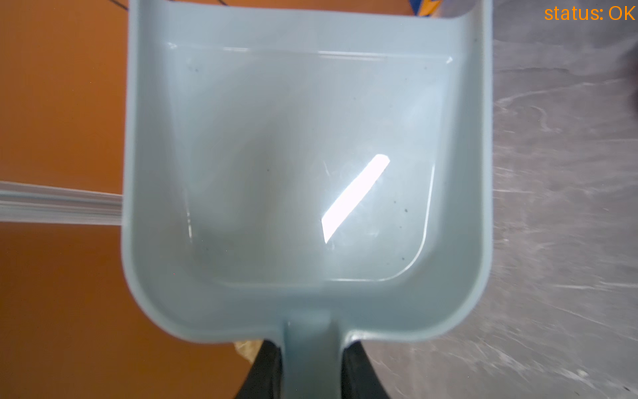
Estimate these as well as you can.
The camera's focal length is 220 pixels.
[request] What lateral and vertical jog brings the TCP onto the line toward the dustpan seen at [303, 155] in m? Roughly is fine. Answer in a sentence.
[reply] The gripper is lined up with the dustpan seen at [303, 155] once it moves 0.00 m to the left and 0.06 m up.
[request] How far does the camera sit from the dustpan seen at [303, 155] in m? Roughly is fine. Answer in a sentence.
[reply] Seen from the camera, the dustpan seen at [303, 155] lies at a depth of 0.09 m.
